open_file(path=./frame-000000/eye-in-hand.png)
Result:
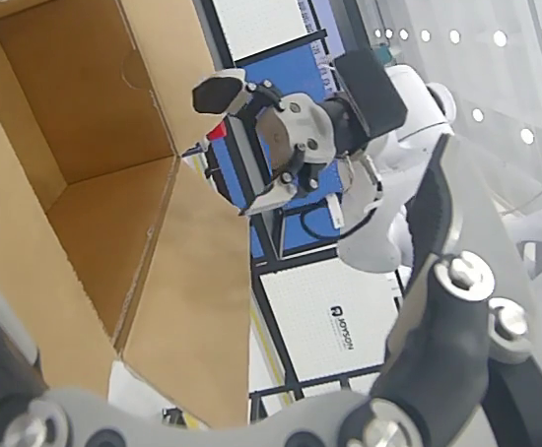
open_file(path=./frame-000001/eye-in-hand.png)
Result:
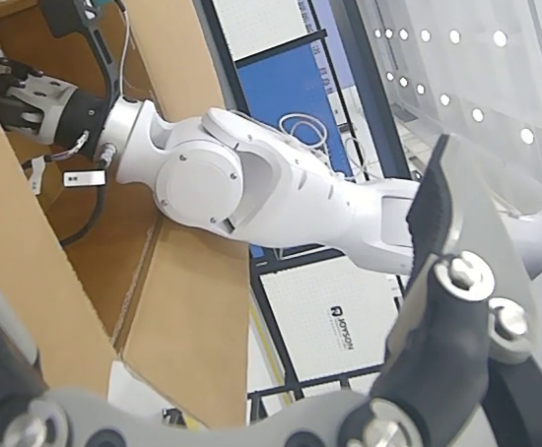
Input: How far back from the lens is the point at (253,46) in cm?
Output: 321.6 centimeters.
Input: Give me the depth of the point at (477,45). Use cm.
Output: 586.3 centimeters.
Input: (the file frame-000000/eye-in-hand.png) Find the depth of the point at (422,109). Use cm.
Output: 49.6 centimeters.
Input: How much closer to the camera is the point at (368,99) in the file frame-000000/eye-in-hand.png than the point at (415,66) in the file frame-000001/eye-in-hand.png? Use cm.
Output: 619.2 centimeters.
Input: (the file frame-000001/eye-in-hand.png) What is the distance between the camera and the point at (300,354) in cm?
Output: 386.8 centimeters.
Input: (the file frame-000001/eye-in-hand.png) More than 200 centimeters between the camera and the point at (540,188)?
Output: Yes.
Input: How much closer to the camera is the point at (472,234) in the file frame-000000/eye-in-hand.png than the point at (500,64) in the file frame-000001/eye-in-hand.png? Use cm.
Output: 562.9 centimeters.
